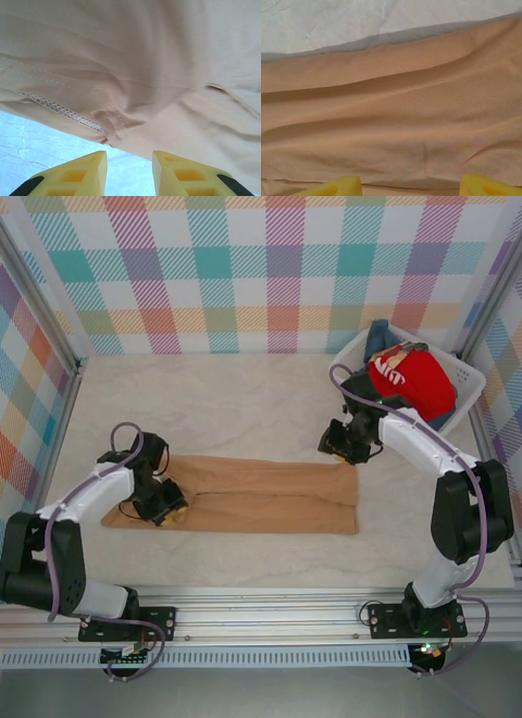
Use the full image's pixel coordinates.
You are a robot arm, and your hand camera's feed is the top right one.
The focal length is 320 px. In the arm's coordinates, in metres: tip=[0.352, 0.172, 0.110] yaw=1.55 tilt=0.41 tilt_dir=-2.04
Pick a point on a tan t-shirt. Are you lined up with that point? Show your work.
Tan t-shirt: pixel (432, 112)
Going straight down, the gripper lands at: (471, 89)
Error right in the picture ≈ -0.023 m
Error up in the picture ≈ -0.017 m
Picture right, in the arm's axes = (cos(yaw), sin(yaw)) = (cos(1.55), sin(1.55)) = (0.021, 1.000)
Picture up, in the arm's axes = (-sin(yaw), cos(yaw)) = (-1.000, 0.021)
Move = error right · picture right + error up · picture up = -0.023 · (0.021, 1.000) + (-0.017) · (-1.000, 0.021) = (0.017, -0.023) m
Target = tip + move = (0.352, 0.172) + (0.017, -0.023) = (0.369, 0.149) m
Length of the move = √(0.017² + (-0.023)²) = 0.029 m
Lined up (within 0.02 m)? 0.029 ≥ 0.02, so no
